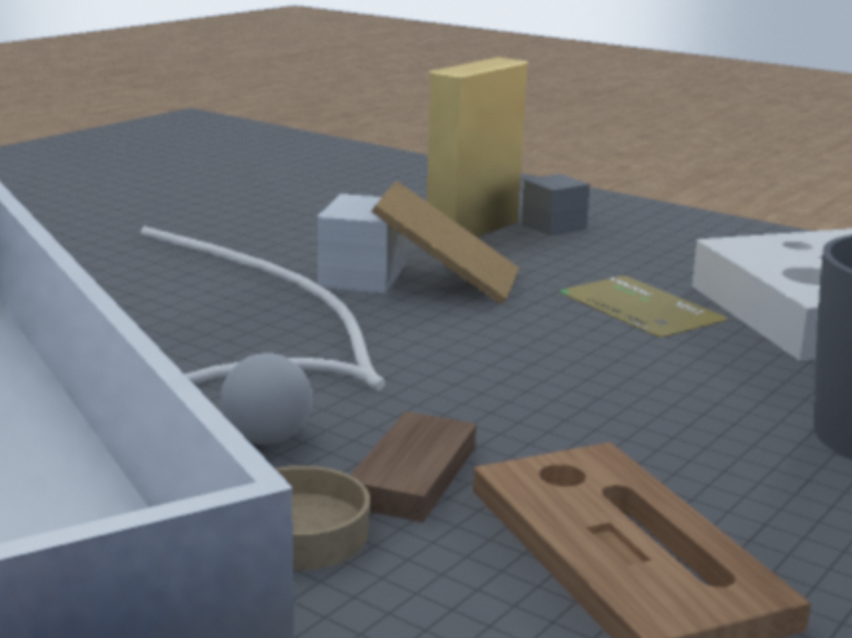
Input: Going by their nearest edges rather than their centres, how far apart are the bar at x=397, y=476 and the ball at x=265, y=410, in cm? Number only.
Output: 4
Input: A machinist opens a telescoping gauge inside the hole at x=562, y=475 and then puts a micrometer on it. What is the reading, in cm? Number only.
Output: 2
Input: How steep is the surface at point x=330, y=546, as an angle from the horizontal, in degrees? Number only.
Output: 88
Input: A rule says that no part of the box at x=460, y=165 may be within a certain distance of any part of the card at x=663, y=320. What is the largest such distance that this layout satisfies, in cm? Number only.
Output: 10
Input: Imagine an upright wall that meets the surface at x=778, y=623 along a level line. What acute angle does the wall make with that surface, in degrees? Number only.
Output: 0
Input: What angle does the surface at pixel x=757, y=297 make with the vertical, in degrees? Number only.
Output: 0
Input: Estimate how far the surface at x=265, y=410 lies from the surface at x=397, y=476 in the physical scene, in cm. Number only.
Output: 7
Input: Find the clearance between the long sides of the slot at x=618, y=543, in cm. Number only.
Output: 1
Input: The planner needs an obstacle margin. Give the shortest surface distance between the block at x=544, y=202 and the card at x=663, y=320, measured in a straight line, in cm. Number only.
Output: 9
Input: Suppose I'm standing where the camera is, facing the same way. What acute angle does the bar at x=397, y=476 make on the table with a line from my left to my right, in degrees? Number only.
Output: 71
